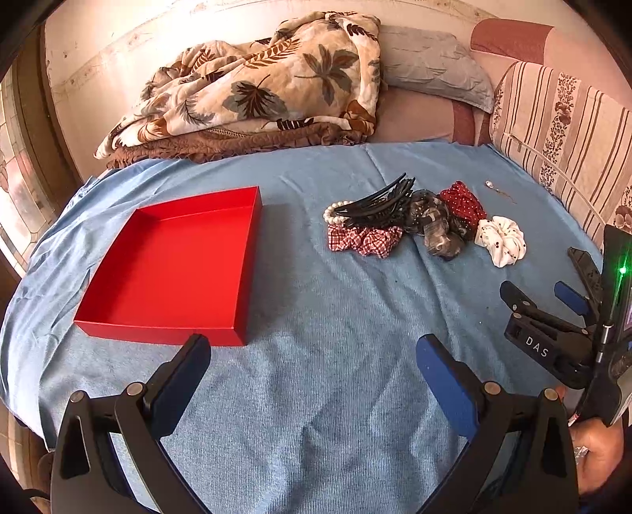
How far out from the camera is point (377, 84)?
16.73 inches

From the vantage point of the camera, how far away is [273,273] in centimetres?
27.5

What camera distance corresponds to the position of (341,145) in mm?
542

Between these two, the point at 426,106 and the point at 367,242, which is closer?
the point at 367,242

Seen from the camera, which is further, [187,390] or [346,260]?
[346,260]

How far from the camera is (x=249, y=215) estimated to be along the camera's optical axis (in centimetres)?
34.7

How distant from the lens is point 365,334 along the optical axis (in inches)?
8.42

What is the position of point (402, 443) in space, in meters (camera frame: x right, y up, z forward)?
(0.069, -0.138, 0.141)

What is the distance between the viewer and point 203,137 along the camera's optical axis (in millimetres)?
509

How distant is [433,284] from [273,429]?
21.7 cm

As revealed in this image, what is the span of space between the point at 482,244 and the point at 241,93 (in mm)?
550

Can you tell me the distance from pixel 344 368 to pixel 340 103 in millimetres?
567

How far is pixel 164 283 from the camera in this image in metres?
0.266

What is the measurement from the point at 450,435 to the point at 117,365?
0.332 metres

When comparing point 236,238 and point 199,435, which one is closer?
point 199,435

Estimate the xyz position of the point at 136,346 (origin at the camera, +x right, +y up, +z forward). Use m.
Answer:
(-0.196, -0.089, 0.205)

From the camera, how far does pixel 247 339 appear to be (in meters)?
0.216

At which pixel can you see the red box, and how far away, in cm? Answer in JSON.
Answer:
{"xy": [178, 269], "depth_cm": 28.1}
